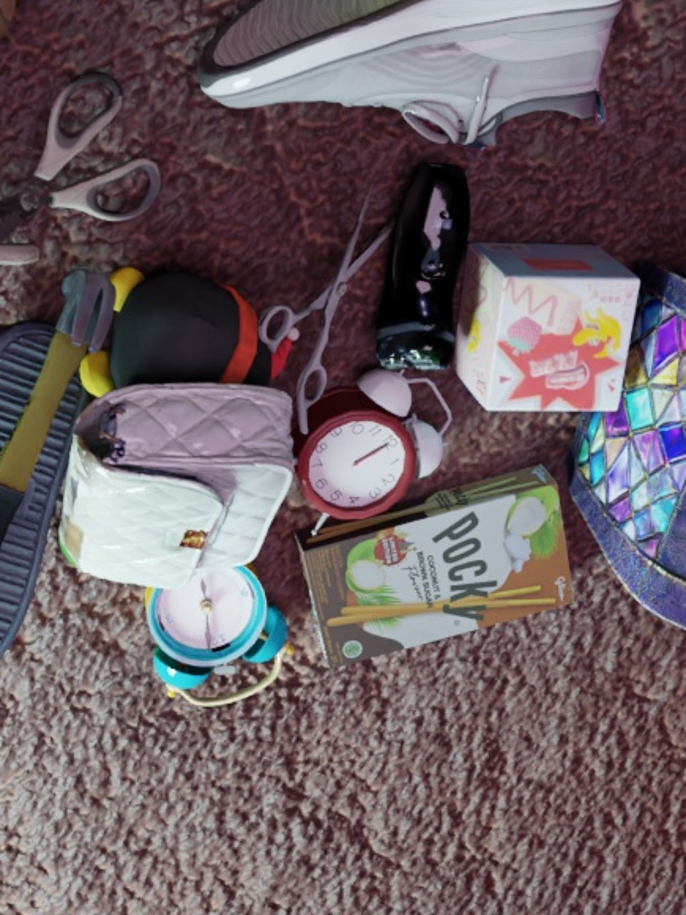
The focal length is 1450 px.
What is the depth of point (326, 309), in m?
0.934
